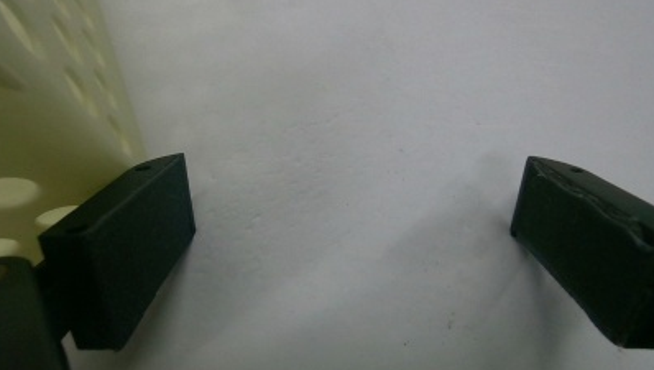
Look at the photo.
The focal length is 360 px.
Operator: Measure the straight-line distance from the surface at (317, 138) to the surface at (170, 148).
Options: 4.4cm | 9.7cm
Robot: 4.4cm
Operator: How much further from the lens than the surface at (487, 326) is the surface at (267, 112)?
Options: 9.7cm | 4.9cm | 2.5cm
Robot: 2.5cm
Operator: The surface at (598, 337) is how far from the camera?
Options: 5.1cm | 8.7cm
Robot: 8.7cm
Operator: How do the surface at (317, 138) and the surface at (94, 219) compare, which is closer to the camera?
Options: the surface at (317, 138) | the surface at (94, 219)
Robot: the surface at (94, 219)
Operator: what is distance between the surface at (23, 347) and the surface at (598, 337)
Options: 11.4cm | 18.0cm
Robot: 11.4cm
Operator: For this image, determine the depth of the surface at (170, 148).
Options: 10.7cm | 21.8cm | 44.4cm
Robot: 10.7cm
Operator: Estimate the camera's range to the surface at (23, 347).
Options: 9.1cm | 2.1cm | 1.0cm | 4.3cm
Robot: 4.3cm
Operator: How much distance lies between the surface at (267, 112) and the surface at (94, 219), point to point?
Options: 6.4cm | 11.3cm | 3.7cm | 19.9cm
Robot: 6.4cm
